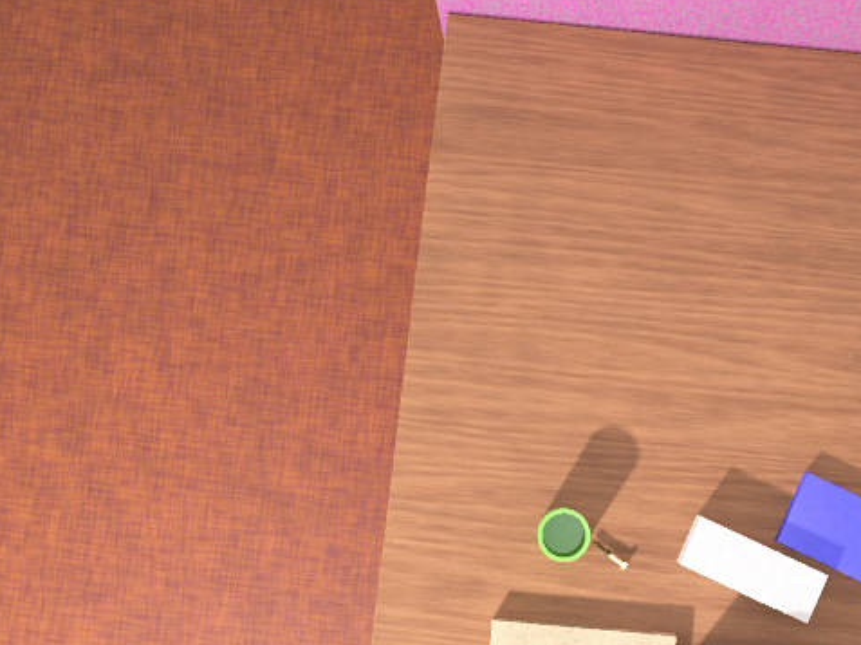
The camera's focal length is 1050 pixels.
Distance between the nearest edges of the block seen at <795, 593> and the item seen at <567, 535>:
8.6 cm
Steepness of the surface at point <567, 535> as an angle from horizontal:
1 degree
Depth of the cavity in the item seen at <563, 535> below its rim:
3.9 cm
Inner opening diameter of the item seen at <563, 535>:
4.0 cm
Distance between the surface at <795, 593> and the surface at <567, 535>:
21.3 cm
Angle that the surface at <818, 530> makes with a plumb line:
90 degrees
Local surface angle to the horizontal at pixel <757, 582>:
0 degrees
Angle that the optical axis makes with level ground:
81 degrees
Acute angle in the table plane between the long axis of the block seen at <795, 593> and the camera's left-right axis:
25 degrees
